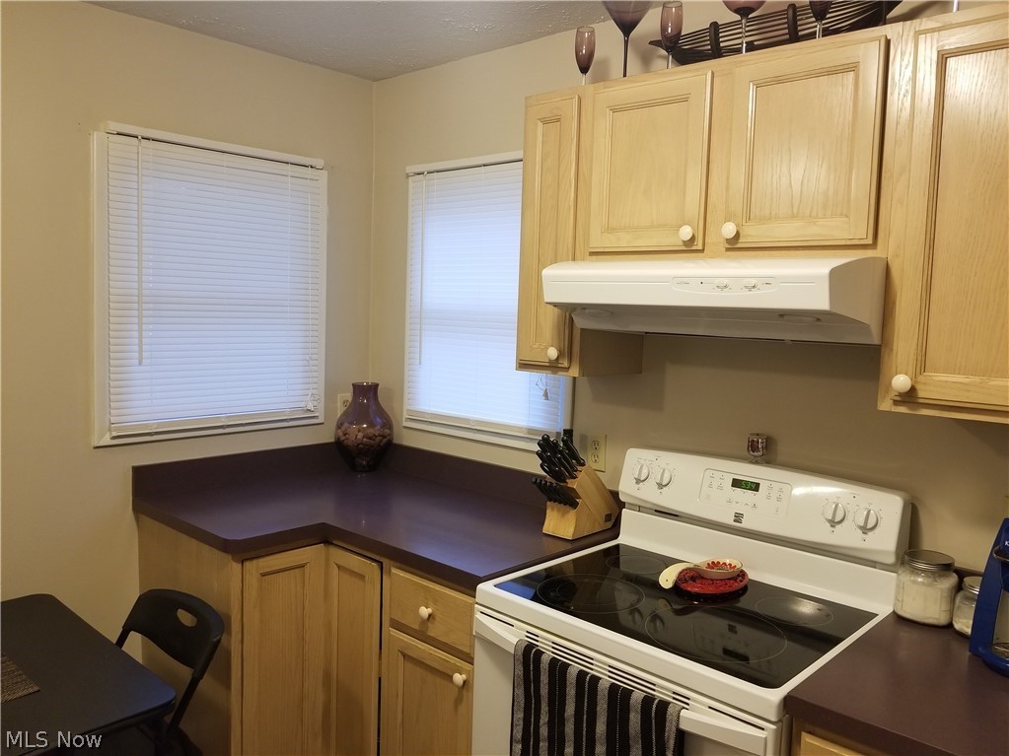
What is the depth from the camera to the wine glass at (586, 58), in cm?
213.5
